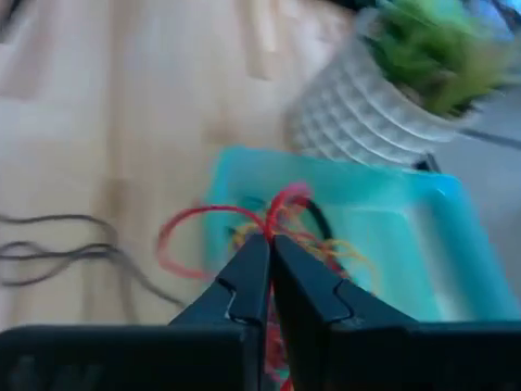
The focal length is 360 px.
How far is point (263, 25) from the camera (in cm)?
45.0
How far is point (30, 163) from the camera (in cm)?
25.9
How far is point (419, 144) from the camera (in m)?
0.289
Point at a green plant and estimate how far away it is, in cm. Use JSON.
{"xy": [442, 55], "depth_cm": 26.2}
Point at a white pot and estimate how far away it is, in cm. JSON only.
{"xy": [357, 123], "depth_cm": 29.1}
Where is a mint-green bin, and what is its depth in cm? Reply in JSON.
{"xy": [398, 212], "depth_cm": 38.2}
